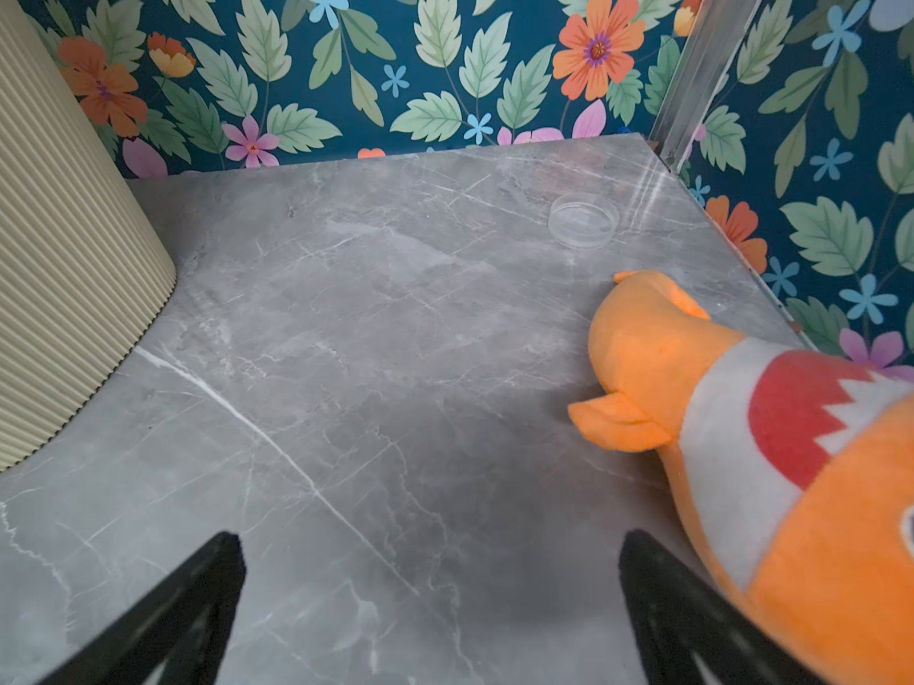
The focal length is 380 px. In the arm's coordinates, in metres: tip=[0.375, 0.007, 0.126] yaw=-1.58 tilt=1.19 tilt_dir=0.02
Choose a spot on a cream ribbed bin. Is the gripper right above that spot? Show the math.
Cream ribbed bin: pixel (15, 274)
Spot straight below the gripper: (435, 622)
Offset right in the image: about -0.213 m
Offset up in the image: about 0.126 m
Image right, in the arm's axes = (cos(yaw), sin(yaw)) = (cos(-1.58), sin(-1.58)) = (-0.009, -1.000)
Image up, in the arm's axes = (-sin(yaw), cos(yaw)) = (1.000, -0.009)
Move = offset right * image right + offset up * image up = -0.213 * (-0.009, -1.000) + 0.126 * (1.000, -0.009) = (0.128, 0.212) m
Goal = tip + move = (0.375, 0.007) + (0.128, 0.212) = (0.503, 0.219) m
Length of the move = sqrt(0.128^2 + 0.212^2) = 0.248 m
Lined up (within 0.02 m)? 0.248 >= 0.02, so no
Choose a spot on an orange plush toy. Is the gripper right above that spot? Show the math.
Orange plush toy: pixel (803, 448)
Spot straight below the gripper: (435, 622)
Offset right in the image: about 0.129 m
Offset up in the image: about 0.036 m
Image right, in the arm's axes = (cos(yaw), sin(yaw)) = (cos(-1.58), sin(-1.58)) = (-0.009, -1.000)
Image up, in the arm's axes = (-sin(yaw), cos(yaw)) = (1.000, -0.009)
Move = offset right * image right + offset up * image up = 0.129 * (-0.009, -1.000) + 0.036 * (1.000, -0.009) = (0.035, -0.129) m
Goal = tip + move = (0.375, 0.007) + (0.035, -0.129) = (0.410, -0.122) m
Length of the move = sqrt(0.035^2 + (-0.129)^2) = 0.134 m
Lined up (within 0.02 m)? 0.134 >= 0.02, so no
